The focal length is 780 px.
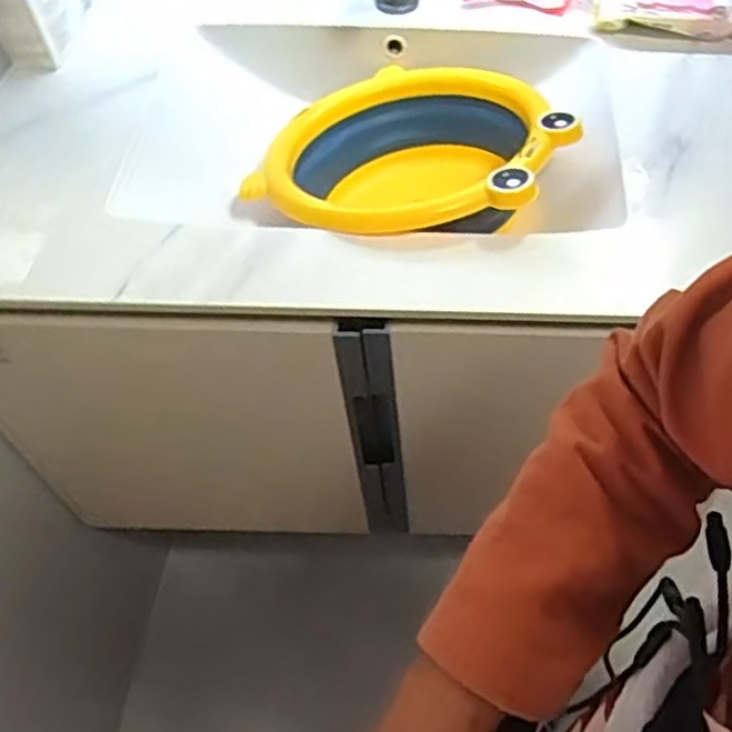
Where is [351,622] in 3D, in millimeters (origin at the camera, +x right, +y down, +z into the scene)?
(-10, 409, 1367)

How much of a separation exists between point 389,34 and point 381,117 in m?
0.107

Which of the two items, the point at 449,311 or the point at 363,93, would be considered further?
the point at 363,93

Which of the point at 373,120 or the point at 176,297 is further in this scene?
the point at 373,120

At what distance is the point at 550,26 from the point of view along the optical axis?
86.5cm

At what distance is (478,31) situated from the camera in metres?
0.871

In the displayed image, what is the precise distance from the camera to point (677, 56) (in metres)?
0.783

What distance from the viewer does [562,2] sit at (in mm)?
873

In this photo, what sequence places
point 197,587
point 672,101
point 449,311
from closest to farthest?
point 449,311, point 672,101, point 197,587

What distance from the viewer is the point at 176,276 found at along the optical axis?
68.6cm

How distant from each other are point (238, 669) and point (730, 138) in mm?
1095

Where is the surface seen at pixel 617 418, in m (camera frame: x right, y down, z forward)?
(0.117, 0.022, 0.351)

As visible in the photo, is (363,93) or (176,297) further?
(363,93)

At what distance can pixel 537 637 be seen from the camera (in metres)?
0.337

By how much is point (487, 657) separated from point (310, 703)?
3.550ft

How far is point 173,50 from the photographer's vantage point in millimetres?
903

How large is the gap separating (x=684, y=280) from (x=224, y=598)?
38.60 inches

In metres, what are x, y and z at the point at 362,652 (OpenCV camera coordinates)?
(0.009, 0.454, 1.357)

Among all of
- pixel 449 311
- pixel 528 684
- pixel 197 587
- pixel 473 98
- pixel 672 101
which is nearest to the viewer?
pixel 528 684

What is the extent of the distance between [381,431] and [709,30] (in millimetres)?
589

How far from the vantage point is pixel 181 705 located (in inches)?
52.48

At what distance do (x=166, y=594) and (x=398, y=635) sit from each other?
38.3 cm

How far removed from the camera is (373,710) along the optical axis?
1.327m
